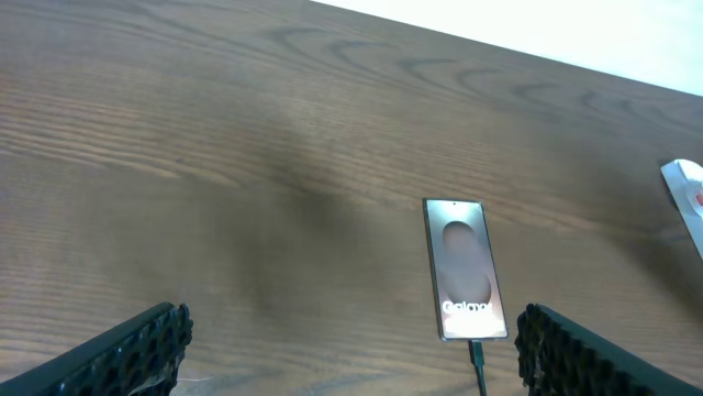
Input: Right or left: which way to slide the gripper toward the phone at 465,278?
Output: right
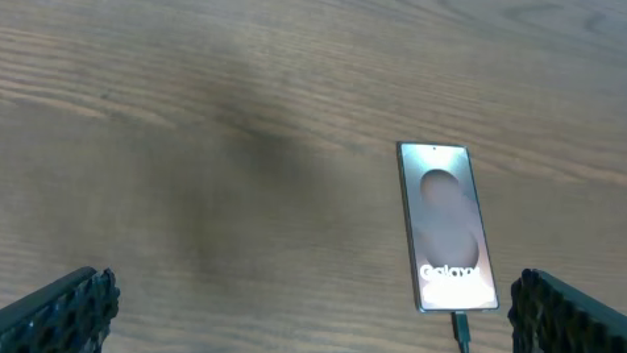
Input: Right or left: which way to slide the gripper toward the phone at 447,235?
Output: right
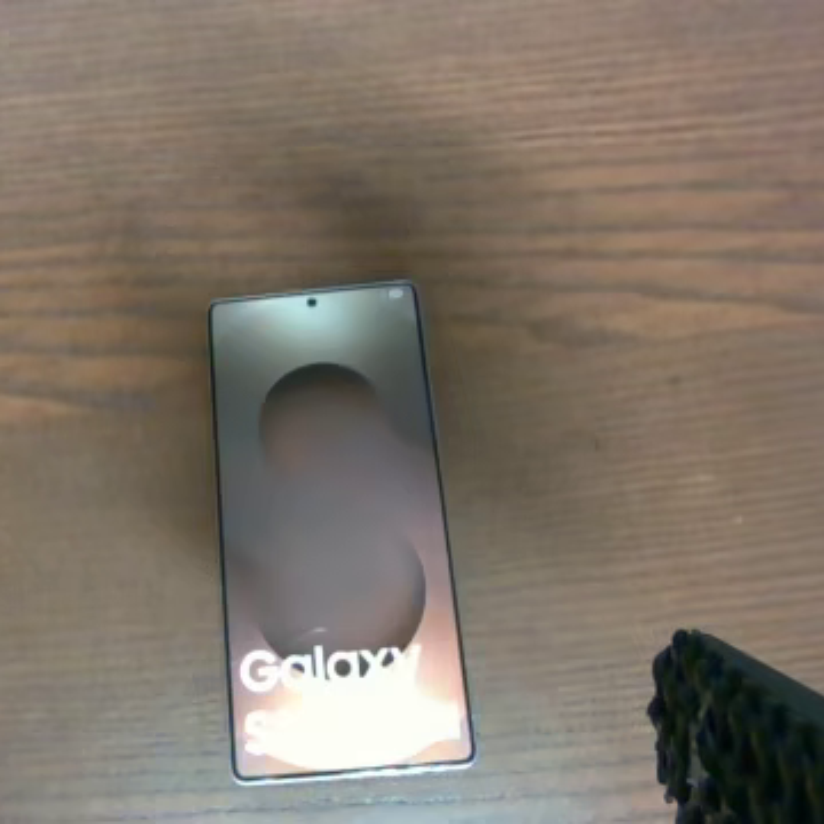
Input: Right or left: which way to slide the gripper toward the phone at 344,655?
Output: right
